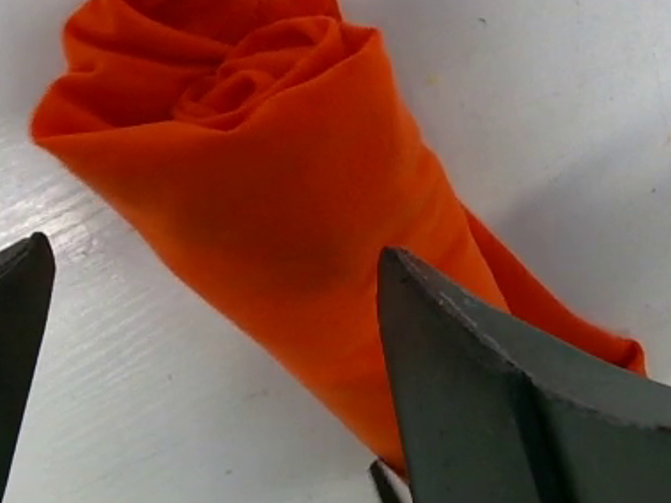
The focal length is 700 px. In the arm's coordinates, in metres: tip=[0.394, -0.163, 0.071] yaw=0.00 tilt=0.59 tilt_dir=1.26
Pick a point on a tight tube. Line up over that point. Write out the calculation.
Tight tube: at (262, 172)
Going straight down, the gripper lands at: (202, 232)
Gap right in the image ≈ 0.014 m
Gap up in the image ≈ 0.016 m
Image right, in the arm's axes = (cos(yaw), sin(yaw)) = (cos(0.00), sin(0.00)) = (1.000, 0.000)
Image up, in the arm's axes = (-sin(yaw), cos(yaw)) = (0.000, 1.000)
Move = gap right × image right + gap up × image up = 0.014 × (1.000, 0.000) + 0.016 × (0.000, 1.000) = (0.014, 0.016) m
Goal = tip + move = (0.394, -0.163) + (0.014, 0.016) = (0.408, -0.147) m
Length of the move = √(0.014² + 0.016²) = 0.021 m
Already lined up (within 0.02 m)? 0.021 ≥ 0.02, so no
